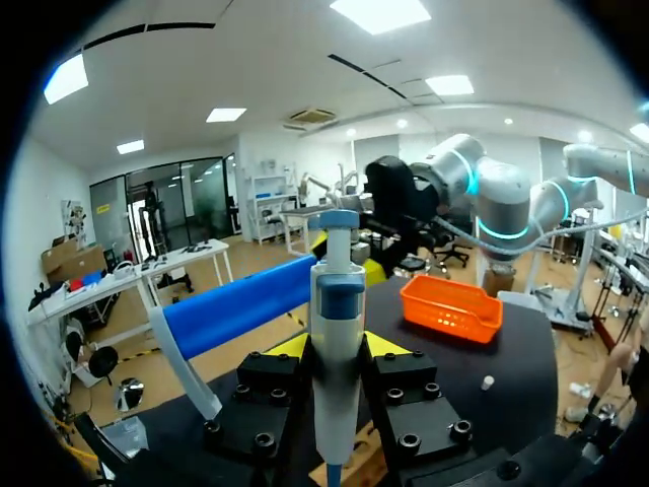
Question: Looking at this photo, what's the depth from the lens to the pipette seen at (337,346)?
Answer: ~4.3in.

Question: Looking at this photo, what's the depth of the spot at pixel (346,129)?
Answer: ~181.8in.

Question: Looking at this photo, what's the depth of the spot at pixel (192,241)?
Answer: ~188.5in.

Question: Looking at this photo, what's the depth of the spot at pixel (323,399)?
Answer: ~4.5in.

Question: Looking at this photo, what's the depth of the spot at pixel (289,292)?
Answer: ~12.3in.

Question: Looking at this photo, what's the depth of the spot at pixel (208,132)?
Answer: ~135.9in.

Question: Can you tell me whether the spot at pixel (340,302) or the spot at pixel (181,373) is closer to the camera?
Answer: The spot at pixel (340,302).

